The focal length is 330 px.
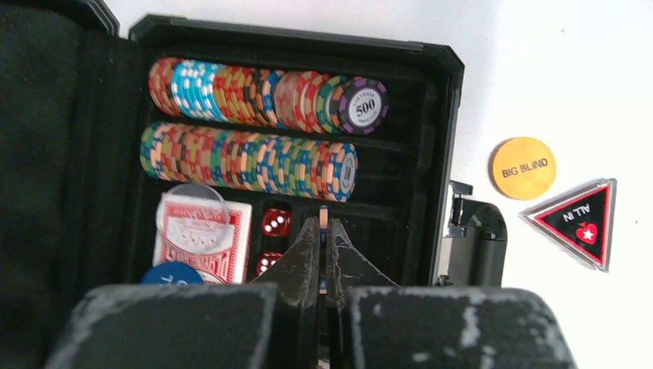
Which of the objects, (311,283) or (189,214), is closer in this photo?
(311,283)

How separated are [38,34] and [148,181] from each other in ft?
0.33

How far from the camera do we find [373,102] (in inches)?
9.08

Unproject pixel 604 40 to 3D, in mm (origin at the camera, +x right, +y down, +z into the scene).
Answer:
(210, -111, 249)

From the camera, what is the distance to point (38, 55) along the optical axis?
0.19m

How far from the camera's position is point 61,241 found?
20.0cm

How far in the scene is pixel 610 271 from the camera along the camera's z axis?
0.810 ft

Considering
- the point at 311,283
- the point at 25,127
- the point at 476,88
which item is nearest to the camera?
the point at 311,283

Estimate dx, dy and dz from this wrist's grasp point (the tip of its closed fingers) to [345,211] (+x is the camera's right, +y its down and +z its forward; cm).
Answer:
(1.3, 0.0, 8.0)

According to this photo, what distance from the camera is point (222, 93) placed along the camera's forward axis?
0.22 meters

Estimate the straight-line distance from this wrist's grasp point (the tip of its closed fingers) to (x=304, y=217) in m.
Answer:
0.09

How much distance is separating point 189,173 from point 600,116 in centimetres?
30.3

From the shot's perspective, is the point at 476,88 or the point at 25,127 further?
the point at 476,88

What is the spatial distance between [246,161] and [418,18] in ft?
0.56

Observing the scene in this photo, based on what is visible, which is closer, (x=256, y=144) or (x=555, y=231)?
(x=256, y=144)

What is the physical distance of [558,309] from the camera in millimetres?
248

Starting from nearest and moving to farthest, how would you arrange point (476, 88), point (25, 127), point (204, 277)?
point (25, 127), point (204, 277), point (476, 88)

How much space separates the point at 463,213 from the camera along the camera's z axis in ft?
0.69

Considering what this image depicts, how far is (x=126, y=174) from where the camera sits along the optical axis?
0.21m

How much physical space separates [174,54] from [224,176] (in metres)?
0.09

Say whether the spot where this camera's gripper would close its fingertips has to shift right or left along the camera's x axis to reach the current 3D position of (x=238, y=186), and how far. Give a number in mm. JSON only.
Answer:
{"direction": "left", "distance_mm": 59}

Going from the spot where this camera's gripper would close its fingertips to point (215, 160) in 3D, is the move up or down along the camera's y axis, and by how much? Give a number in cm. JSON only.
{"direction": "up", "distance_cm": 3.4}

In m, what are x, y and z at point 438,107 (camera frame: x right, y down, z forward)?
(0.070, -0.050, 0.210)

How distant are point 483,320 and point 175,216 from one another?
0.756ft

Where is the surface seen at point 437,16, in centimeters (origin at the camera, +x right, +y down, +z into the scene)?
(8.4, -13.1, 25.3)

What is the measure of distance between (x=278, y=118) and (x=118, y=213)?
0.12 metres

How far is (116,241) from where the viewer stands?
215 mm
